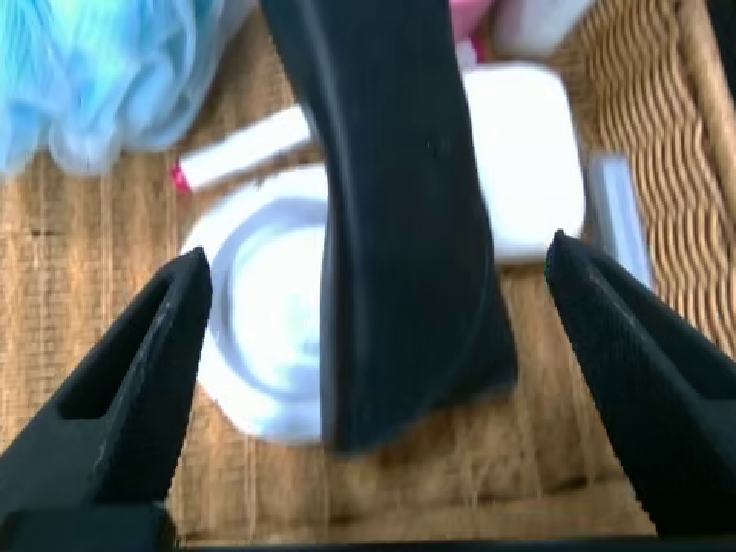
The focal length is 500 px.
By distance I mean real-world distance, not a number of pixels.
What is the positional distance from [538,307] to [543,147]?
2.80 inches

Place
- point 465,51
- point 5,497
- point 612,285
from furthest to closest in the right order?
point 465,51
point 612,285
point 5,497

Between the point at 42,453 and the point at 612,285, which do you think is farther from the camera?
the point at 612,285

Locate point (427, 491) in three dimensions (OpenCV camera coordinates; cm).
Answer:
(2.5, 9.1, 21.0)

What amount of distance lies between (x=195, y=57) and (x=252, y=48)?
6.4 centimetres

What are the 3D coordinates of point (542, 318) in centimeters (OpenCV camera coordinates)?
(7.9, 1.9, 23.1)

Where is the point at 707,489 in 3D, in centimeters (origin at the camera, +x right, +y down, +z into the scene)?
(5.1, 3.2, 7.7)

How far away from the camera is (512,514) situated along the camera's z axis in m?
0.210

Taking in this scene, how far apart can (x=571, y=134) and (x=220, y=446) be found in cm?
19.9

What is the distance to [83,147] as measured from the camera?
6.73 inches

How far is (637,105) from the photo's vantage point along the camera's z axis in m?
0.220

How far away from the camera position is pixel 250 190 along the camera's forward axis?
0.733ft

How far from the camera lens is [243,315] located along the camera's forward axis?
189mm

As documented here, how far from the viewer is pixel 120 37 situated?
14.8cm

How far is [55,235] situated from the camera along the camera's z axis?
0.213 meters

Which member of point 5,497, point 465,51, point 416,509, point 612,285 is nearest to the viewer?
point 5,497

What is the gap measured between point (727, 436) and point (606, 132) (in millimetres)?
195

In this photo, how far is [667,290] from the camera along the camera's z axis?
0.675 feet

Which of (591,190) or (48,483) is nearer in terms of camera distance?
(48,483)

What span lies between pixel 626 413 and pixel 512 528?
13.3 centimetres

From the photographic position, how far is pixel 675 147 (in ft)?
0.667

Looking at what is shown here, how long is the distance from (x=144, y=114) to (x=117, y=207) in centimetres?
6.1

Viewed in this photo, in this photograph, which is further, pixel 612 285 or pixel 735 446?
pixel 612 285
